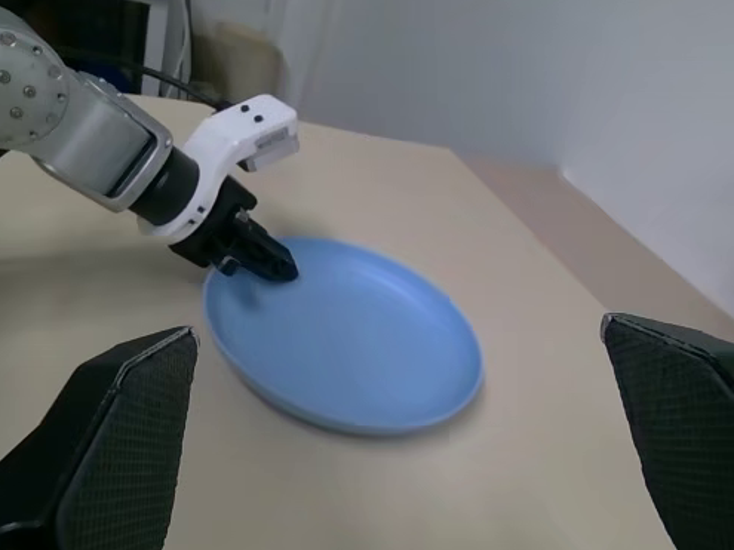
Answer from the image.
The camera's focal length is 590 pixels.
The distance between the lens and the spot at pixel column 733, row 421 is 6.9 cm.
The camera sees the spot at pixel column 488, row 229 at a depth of 65.3 cm.
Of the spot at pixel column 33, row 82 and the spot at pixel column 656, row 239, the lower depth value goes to the spot at pixel column 33, row 82.
